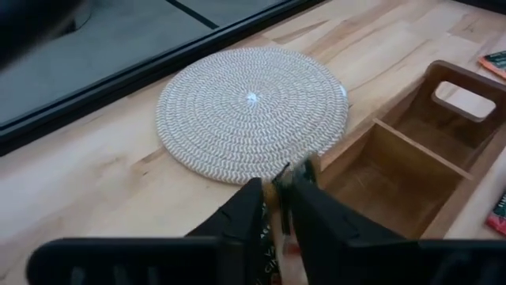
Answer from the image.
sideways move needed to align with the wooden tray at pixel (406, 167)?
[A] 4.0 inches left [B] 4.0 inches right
[B] 4.0 inches right
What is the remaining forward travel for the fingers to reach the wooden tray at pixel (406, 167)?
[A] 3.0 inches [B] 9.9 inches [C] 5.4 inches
[A] 3.0 inches
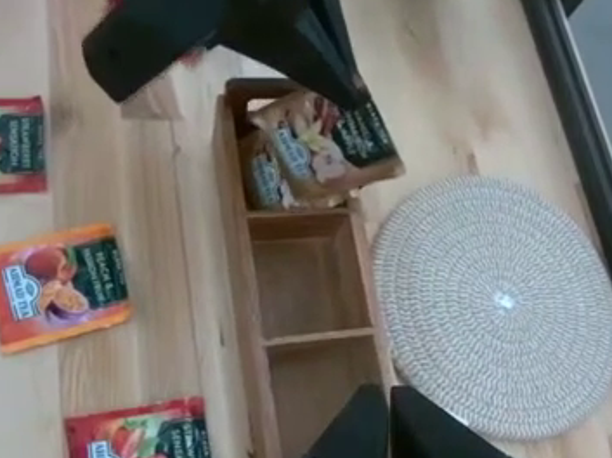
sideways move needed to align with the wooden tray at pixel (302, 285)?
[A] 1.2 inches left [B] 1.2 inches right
[A] 1.2 inches left
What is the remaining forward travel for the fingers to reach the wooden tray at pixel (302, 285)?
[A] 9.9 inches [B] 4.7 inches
[A] 9.9 inches
